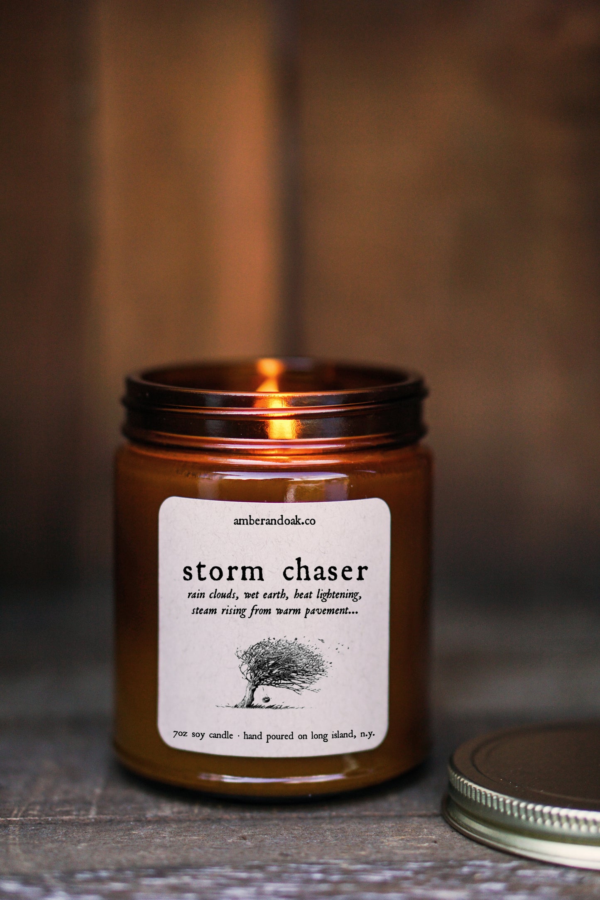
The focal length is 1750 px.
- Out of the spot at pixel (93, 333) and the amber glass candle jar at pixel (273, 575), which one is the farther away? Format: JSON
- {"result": "spot at pixel (93, 333)"}
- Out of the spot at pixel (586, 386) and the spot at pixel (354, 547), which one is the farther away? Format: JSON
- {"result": "spot at pixel (586, 386)"}
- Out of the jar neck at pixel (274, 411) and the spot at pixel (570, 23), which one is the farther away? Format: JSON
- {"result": "spot at pixel (570, 23)"}
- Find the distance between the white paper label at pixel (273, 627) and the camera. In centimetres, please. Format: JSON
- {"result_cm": 38.9}
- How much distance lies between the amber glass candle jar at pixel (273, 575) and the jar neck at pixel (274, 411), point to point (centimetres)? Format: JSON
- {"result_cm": 3.6}
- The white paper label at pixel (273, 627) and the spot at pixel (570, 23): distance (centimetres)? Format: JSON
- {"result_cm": 23.4}
